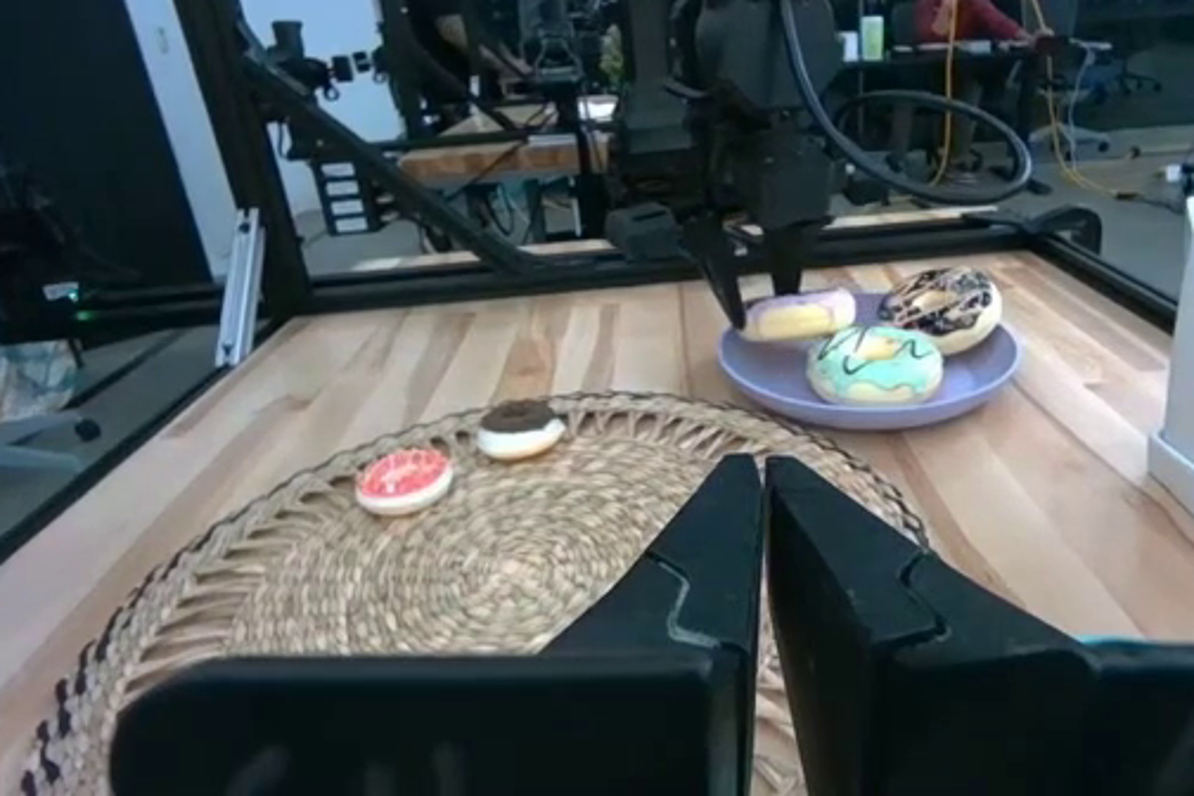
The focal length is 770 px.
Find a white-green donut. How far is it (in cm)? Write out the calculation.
Location: (875, 368)
Endpoints: (809, 366), (941, 366)
Apparent span = 941 - 809 = 132 px
Actual span: about 8.1 cm
Depth = focal length * actual span / apparent span = 770 * 8.1 / 132 = 47.2 cm
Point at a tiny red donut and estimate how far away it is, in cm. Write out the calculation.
Location: (406, 479)
Endpoints: (357, 491), (450, 473)
Apparent span = sqrt((450 - 357)^2 + (491 - 473)^2) = 95 px
Actual span: about 4.7 cm
Depth = focal length * actual span / apparent span = 770 * 4.7 / 95 = 38.1 cm
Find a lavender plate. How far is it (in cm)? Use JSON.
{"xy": [764, 366], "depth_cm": 53.2}
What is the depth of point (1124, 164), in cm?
404.5
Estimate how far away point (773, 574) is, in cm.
9.5
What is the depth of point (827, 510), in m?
0.09
